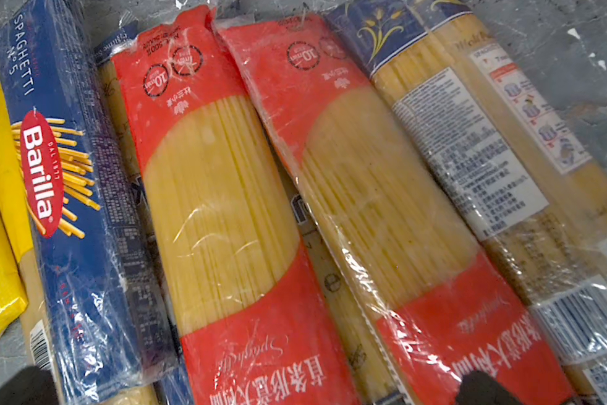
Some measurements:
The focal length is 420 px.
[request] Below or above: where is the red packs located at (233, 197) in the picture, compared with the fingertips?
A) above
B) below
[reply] A) above
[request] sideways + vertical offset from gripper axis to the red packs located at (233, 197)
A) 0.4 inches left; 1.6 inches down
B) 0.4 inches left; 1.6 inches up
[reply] A) 0.4 inches left; 1.6 inches down
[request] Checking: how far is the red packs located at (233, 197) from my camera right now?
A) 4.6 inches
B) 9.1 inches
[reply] B) 9.1 inches
